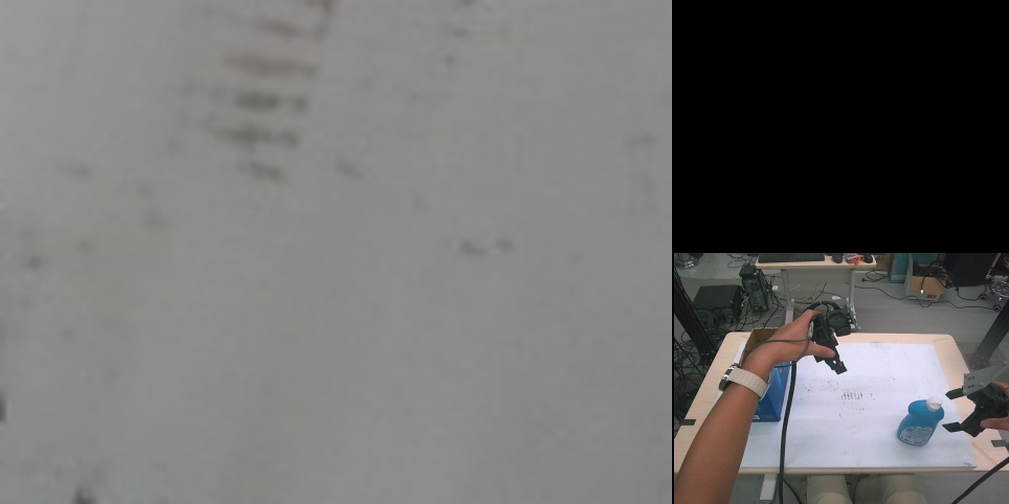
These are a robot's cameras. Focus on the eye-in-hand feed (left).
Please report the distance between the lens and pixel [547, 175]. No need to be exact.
34 cm
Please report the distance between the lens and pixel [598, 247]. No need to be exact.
34 cm
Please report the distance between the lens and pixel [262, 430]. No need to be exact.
35 cm
